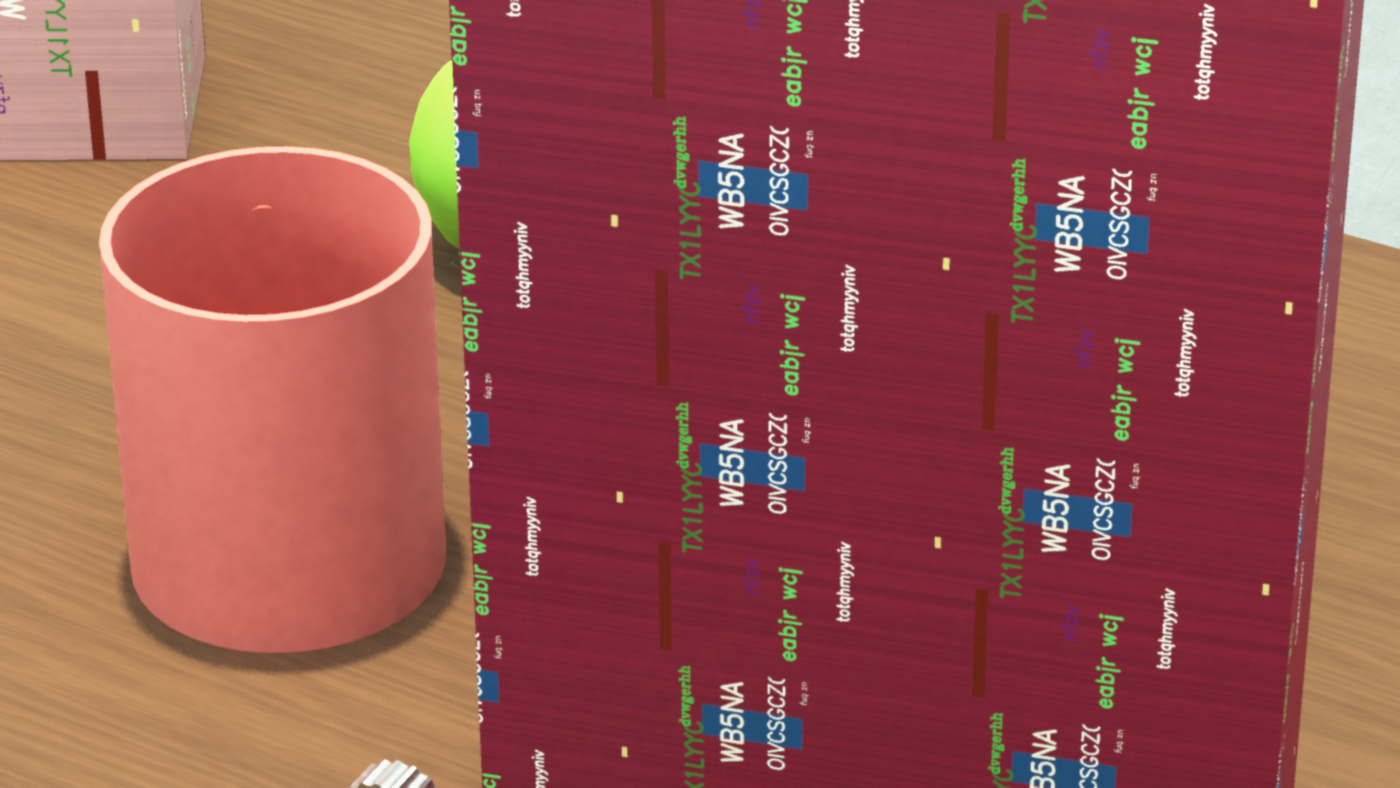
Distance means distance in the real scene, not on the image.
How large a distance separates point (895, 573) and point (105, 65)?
18.82 inches

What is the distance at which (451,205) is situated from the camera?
138.8 centimetres

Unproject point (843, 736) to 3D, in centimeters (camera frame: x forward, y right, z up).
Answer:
(110.9, 3.6, -8.6)

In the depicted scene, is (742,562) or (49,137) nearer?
(742,562)

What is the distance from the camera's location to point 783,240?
3.386 ft

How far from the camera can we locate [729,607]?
1.09 metres

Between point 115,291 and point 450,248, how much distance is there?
0.23 m

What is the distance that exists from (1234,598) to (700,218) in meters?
0.16

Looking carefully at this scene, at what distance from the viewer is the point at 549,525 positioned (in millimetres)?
1095

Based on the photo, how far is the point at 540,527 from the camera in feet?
3.60

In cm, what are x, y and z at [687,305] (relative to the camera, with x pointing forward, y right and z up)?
(104.9, -0.3, 2.1)

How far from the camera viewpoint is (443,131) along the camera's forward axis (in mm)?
1384

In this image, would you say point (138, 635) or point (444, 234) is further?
point (444, 234)

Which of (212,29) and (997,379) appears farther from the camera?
(212,29)

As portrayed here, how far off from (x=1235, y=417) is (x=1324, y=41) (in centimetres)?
10.2

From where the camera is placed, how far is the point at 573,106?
102.6cm

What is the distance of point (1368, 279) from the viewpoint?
1.42 m
